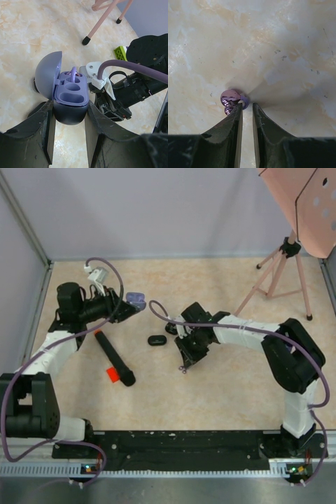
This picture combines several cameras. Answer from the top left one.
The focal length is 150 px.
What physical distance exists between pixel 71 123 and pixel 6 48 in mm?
288

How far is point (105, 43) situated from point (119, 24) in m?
0.183

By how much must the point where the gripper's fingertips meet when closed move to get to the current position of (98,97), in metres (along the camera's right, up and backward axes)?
(0.044, -0.008, -0.170)

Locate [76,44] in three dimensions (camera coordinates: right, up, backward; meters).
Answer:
(-0.026, 0.125, -0.472)

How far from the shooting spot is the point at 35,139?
2.84 inches

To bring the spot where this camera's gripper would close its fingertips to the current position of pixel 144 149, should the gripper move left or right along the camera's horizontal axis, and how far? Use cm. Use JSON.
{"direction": "right", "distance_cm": 3.0}

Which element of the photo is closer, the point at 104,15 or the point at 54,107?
the point at 54,107

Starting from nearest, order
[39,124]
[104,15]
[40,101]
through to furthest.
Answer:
[39,124]
[40,101]
[104,15]

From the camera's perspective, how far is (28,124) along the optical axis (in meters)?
0.082

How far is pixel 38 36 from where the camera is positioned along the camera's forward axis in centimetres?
39.3

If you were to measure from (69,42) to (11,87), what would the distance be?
0.752ft

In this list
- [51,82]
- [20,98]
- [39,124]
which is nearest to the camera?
[39,124]

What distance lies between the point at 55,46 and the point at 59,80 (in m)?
0.312

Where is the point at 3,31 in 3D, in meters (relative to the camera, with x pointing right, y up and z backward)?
(-0.187, 0.123, -0.335)

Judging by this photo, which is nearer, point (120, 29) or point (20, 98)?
point (20, 98)

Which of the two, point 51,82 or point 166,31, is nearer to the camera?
point 51,82

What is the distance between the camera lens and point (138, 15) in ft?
2.501

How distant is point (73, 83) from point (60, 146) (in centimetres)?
24.2

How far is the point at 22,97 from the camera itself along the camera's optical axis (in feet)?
1.016

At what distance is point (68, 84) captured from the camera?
126mm

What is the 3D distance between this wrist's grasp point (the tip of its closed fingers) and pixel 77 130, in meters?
0.236

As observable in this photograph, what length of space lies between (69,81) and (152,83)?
20.6 centimetres

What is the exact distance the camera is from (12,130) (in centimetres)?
7.1

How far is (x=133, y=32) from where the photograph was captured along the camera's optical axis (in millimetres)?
757

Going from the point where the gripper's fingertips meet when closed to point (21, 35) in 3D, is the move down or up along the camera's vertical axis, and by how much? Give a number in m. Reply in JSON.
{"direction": "up", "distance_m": 0.139}

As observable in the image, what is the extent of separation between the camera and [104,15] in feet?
1.475

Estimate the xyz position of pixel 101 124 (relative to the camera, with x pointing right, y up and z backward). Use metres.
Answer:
(0.009, -0.023, -0.086)
